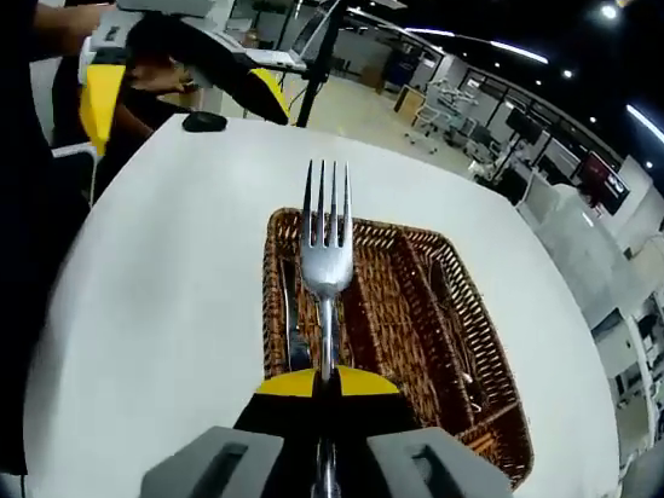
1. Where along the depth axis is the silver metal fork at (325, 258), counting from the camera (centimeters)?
12.5cm.
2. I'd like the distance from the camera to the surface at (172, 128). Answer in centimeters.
42.6cm.
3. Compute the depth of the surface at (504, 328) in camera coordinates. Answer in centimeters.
33.0cm.
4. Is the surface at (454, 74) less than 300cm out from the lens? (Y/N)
N.
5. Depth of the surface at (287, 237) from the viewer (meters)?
0.294m.
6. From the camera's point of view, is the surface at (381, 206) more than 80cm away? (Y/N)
N.
